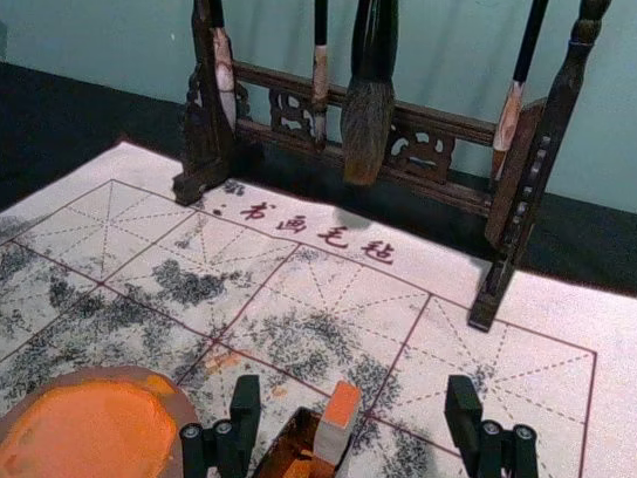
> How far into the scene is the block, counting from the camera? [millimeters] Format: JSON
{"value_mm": 150}
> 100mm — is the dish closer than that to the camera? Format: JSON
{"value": false}
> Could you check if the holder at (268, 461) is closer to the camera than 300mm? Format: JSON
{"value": true}
